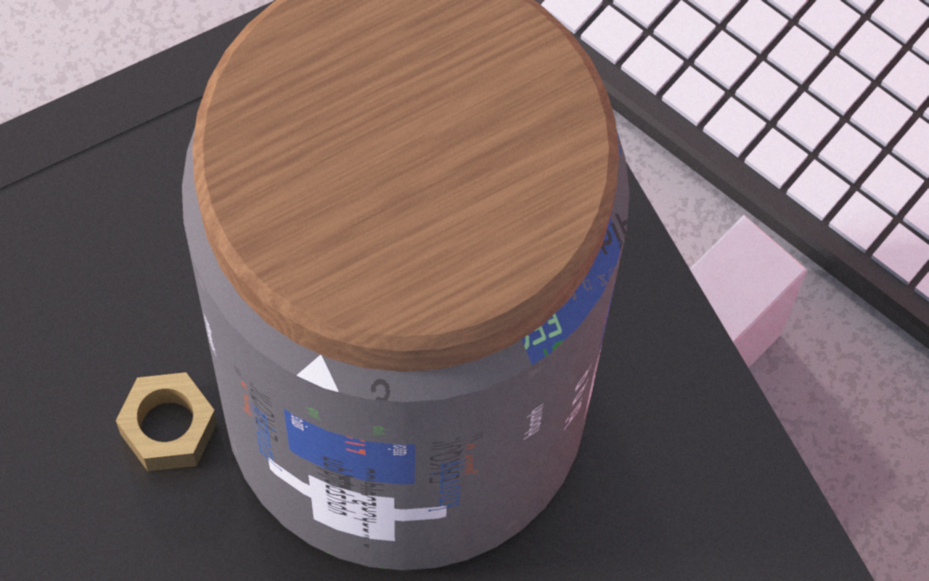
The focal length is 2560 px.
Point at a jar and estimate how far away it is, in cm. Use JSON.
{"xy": [405, 266], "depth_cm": 44.8}
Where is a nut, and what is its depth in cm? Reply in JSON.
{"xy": [157, 395], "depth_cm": 58.4}
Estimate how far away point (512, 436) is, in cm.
49.8
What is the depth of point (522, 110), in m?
0.46
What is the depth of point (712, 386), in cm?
59.5
